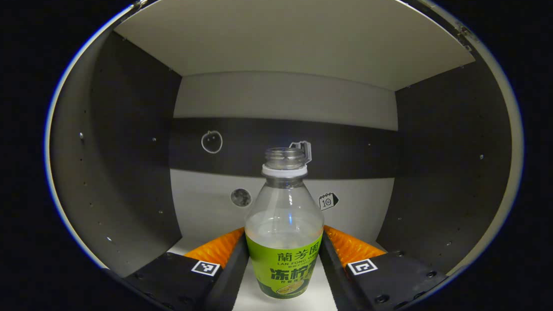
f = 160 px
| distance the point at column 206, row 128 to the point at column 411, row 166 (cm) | 42 |
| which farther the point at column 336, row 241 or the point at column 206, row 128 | point at column 206, row 128 |
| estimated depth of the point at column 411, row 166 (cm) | 24 |
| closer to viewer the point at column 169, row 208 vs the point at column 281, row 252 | point at column 281, row 252 |
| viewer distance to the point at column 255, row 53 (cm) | 21 |
